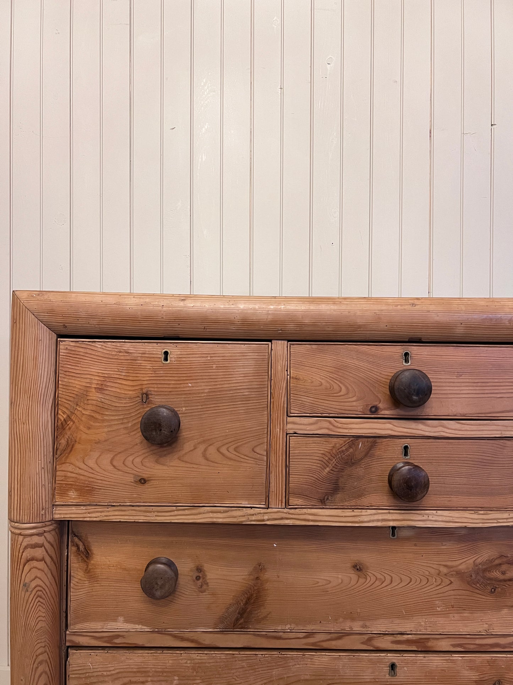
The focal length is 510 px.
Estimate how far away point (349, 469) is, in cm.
69.8
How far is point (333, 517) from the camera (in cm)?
69.4
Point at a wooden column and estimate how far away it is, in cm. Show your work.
Position in the image: (278, 425)
Endpoints: (277, 507), (279, 340)
Span in the image = √((279 − 277)² + (507 − 340)²) = 167 px
True span ≈ 22.7 cm
Depth = focal length × true span ÷ span in the image = 510 × 22.7 ÷ 167 = 69.3 cm
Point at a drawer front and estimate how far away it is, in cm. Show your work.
Position in the image: (199, 439)
Endpoints: (57, 424), (267, 421)
Span in the image = √((267 − 57)² + (424 − 421)²) = 210 px
True span ≈ 28.2 cm
Depth = focal length × true span ÷ span in the image = 510 × 28.2 ÷ 210 = 68.5 cm
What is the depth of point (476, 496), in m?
0.70
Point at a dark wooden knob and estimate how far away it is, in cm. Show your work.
Position in the image: (410, 387)
Endpoints: (390, 382), (431, 392)
Span in the image = √((431 − 390)² + (392 − 382)²) = 42 px
True span ≈ 5.5 cm
Depth = focal length × true span ÷ span in the image = 510 × 5.5 ÷ 42 = 66.8 cm
